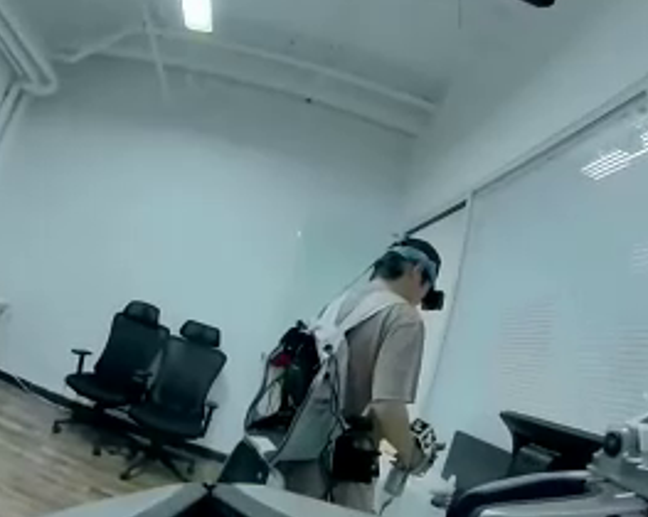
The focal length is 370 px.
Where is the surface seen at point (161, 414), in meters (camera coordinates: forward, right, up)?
(2.321, -1.125, -1.122)

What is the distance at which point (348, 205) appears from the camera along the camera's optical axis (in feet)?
11.751

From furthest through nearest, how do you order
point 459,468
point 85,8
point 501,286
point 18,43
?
point 85,8
point 18,43
point 501,286
point 459,468

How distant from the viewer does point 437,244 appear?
111.71 inches

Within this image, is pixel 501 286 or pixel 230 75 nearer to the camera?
pixel 501 286

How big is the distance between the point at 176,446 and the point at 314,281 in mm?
1906

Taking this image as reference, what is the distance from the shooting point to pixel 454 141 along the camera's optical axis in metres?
2.991

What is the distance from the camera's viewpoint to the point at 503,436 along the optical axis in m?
1.514

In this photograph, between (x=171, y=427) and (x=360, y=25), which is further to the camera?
(x=360, y=25)

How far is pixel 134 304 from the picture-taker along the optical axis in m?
2.872

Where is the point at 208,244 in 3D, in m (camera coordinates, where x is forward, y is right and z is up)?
(3.196, -1.014, 0.134)

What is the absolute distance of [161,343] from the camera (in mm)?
2830

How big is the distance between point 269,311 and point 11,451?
2.277 m

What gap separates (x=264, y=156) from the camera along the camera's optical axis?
3.489m

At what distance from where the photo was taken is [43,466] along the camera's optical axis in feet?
5.174

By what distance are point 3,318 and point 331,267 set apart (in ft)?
10.258

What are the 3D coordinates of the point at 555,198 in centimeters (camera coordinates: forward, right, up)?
(176.0, 111.7, 30.1)

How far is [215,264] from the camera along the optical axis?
3.178 m

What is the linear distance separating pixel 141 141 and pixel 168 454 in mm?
2842

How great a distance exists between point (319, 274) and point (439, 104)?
1.951 meters

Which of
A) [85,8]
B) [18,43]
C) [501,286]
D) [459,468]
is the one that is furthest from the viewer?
[85,8]

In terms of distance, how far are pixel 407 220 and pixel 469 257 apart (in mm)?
1148

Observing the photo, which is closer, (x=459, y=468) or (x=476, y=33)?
(x=459, y=468)
